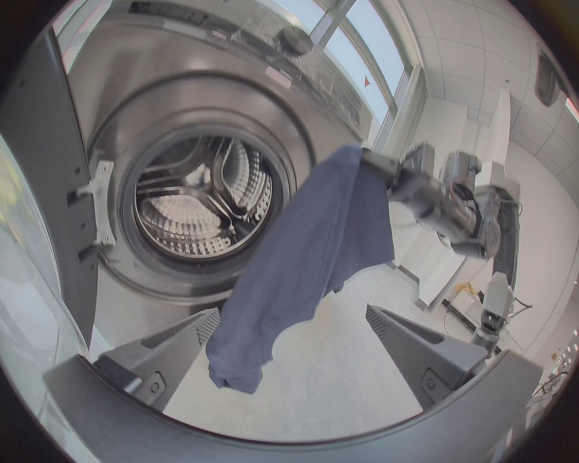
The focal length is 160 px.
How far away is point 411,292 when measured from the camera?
1.587 meters

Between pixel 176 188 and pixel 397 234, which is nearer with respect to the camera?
pixel 176 188

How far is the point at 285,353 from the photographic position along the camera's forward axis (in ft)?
1.672

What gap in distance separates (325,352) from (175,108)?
865 mm

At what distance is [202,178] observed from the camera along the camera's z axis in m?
0.452

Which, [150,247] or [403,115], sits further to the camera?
[403,115]

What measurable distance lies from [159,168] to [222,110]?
0.340m

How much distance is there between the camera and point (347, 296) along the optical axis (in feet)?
3.397

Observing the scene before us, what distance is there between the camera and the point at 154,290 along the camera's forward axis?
245mm

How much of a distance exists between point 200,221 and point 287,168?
40.1 cm

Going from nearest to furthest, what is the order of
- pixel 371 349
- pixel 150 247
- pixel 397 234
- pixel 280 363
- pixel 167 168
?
pixel 150 247
pixel 167 168
pixel 280 363
pixel 371 349
pixel 397 234

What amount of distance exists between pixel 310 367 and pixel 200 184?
30.51 inches

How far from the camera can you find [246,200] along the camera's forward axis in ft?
1.980

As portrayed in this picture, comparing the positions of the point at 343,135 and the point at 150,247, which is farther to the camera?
the point at 343,135

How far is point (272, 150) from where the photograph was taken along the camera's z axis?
25.1 cm

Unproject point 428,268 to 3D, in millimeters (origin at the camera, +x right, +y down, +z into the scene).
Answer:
(2056, 555, 1806)

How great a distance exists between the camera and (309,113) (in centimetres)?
24.1

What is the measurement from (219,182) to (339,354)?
86.3 cm

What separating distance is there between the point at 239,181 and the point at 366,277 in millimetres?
1511

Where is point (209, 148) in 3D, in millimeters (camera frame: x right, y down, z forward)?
(-243, -253, 414)

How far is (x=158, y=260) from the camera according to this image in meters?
0.241

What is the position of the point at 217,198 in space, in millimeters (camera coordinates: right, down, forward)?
(-254, -114, 520)

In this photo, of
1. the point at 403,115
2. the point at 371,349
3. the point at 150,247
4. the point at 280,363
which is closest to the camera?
the point at 150,247
